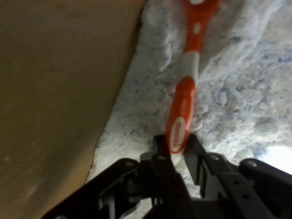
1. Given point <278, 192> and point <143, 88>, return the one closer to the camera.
Point <278, 192>.
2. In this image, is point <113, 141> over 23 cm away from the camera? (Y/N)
N.
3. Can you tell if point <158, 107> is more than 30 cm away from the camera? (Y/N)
N.
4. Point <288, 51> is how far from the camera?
13.4 cm.
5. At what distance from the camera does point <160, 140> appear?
14.3 cm.
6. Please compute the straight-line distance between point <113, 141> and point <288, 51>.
12.1 cm.
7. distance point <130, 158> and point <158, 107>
4.3 cm.
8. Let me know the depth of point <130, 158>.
11.5 cm.
